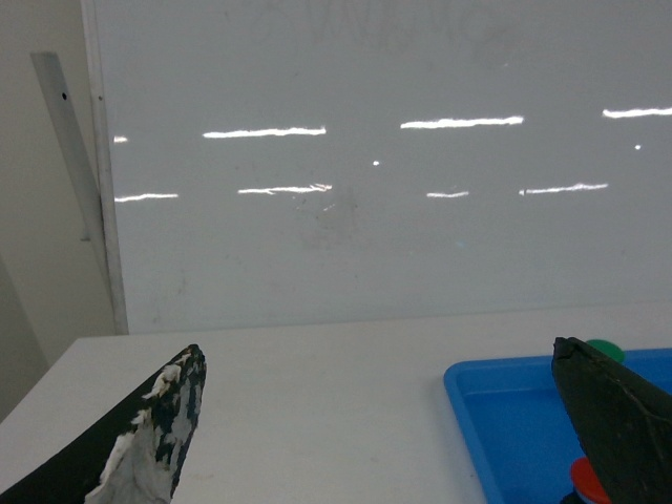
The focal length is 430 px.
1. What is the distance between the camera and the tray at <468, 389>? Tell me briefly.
The depth of the tray at <468, 389> is 19.1 in.
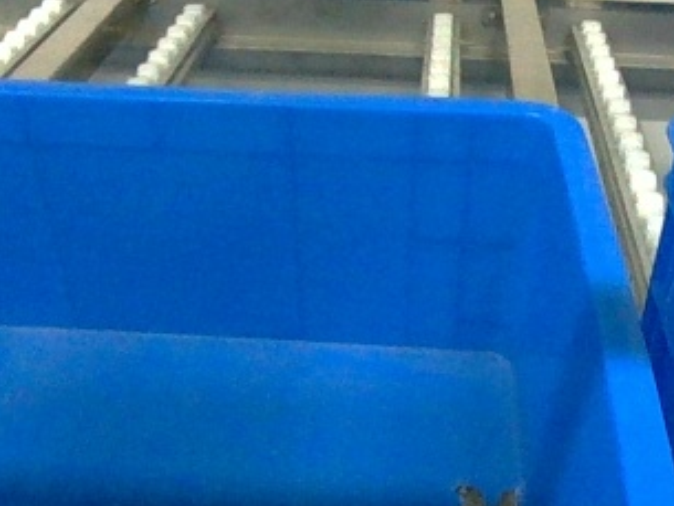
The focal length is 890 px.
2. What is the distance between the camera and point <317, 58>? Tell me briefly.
The depth of point <317, 58> is 41.8 in.
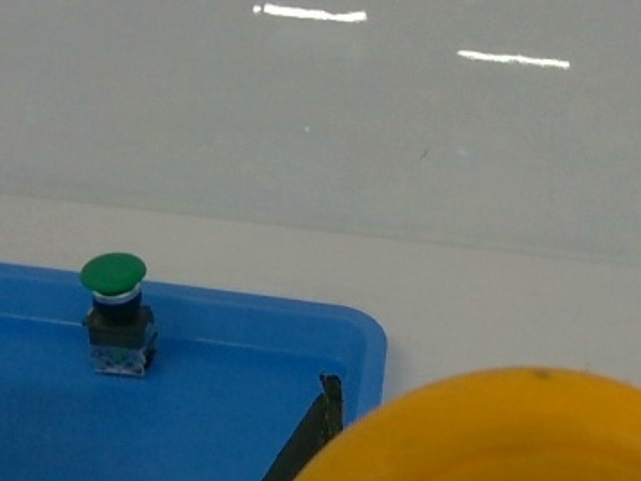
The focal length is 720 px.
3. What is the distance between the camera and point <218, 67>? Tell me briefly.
The depth of point <218, 67> is 25.4 in.
